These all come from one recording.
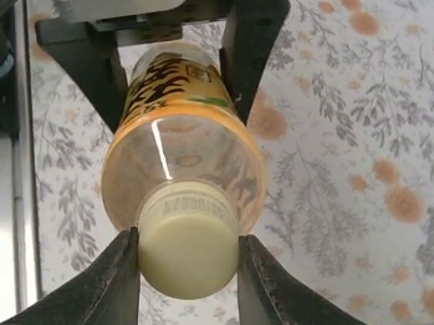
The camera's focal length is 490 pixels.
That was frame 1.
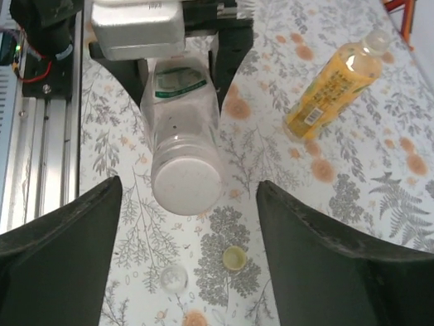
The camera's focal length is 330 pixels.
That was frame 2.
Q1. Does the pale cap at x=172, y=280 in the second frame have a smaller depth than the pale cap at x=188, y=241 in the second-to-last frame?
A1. No.

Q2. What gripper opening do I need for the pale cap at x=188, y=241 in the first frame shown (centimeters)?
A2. 2.8 centimeters.

